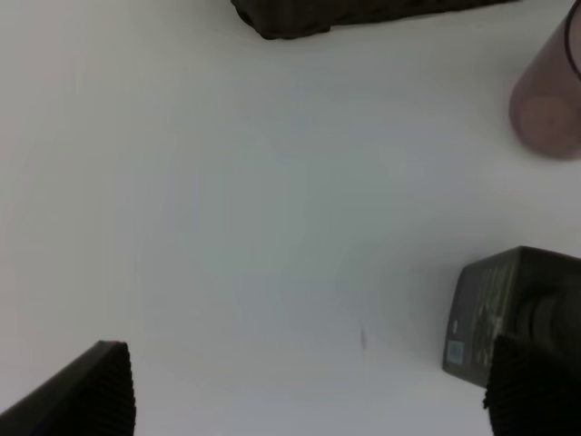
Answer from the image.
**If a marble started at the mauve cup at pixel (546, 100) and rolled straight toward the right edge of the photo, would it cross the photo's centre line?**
no

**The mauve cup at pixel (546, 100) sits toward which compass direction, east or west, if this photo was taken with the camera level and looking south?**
west

